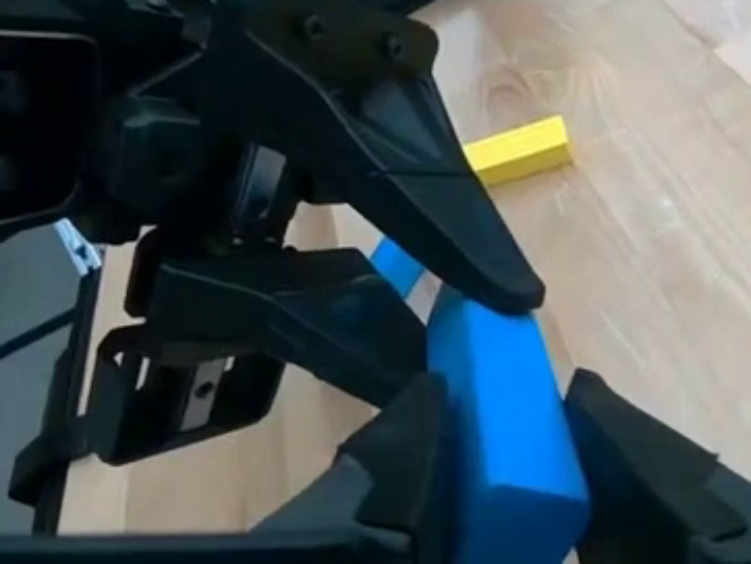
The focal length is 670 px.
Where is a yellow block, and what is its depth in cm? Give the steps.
Position in the image: (513, 150)
Opposite edges: (511, 128), (527, 178)
Size in pixels = √((527 − 511)² + (178 − 128)²) = 52 px
True size ≈ 2.9 cm
Distance = focal length × true size / size in pixels = 670 × 2.9 / 52 = 37.4 cm
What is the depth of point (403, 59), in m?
0.15
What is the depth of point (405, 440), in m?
0.08
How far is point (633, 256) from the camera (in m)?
0.31
